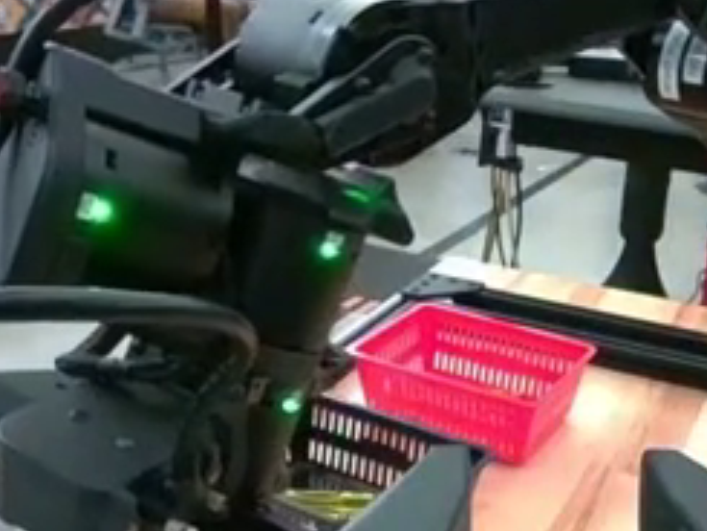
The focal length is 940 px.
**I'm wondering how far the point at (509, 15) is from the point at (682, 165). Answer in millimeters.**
764mm

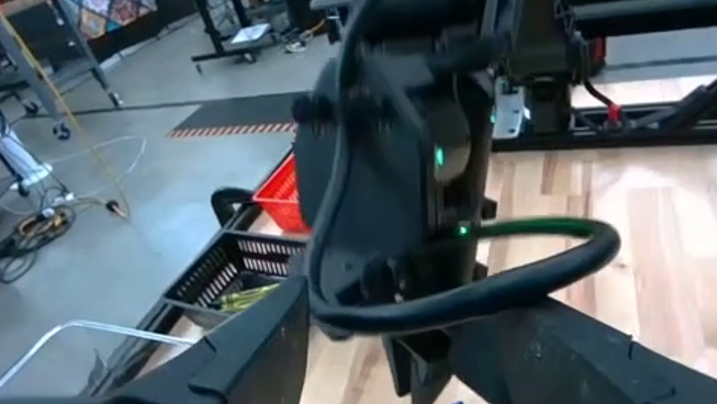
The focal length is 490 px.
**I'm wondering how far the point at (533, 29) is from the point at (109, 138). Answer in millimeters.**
3734mm

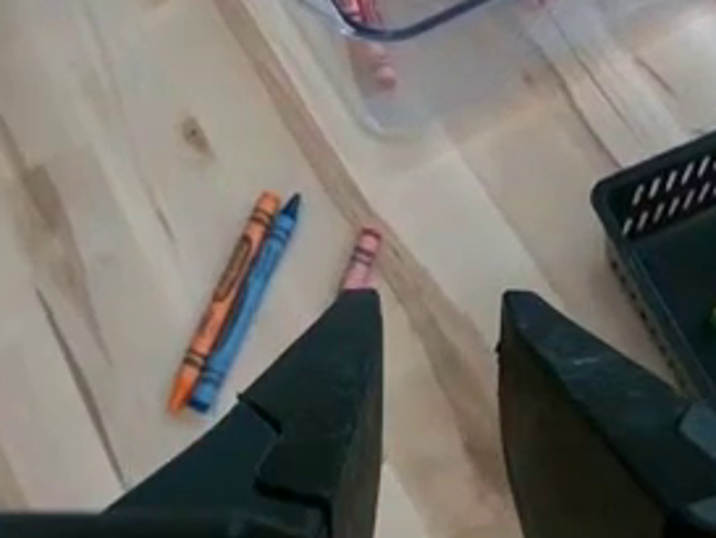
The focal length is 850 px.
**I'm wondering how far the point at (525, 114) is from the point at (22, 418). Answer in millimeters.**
233mm

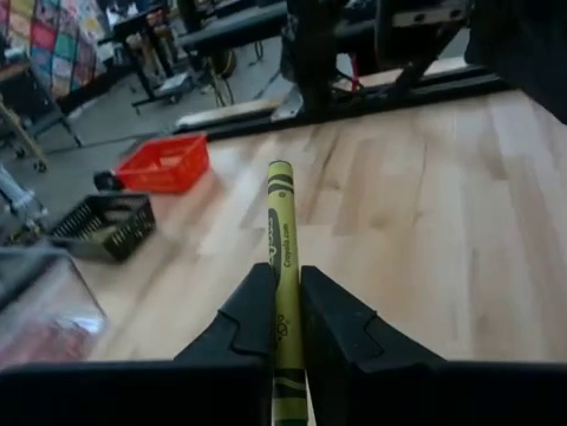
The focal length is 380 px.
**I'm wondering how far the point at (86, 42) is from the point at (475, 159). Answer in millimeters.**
6226mm

